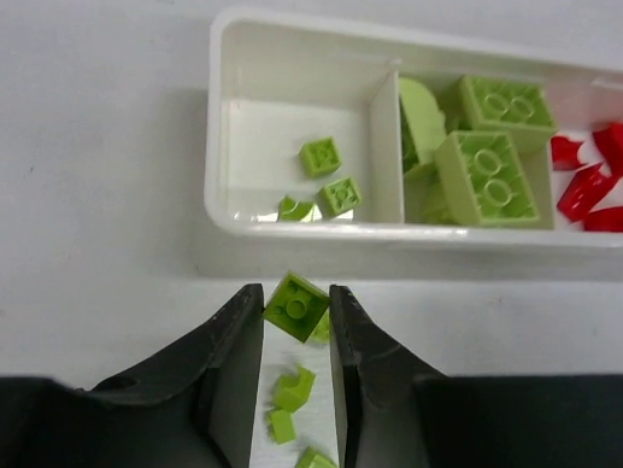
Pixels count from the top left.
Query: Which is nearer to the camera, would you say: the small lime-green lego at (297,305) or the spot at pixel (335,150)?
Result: the small lime-green lego at (297,305)
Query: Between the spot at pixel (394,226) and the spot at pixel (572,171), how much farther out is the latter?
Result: about 99 millimetres
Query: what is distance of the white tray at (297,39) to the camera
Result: about 217 millimetres
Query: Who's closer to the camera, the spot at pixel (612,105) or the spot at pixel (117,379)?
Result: the spot at pixel (117,379)
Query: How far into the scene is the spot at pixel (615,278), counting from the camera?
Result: about 294 millimetres
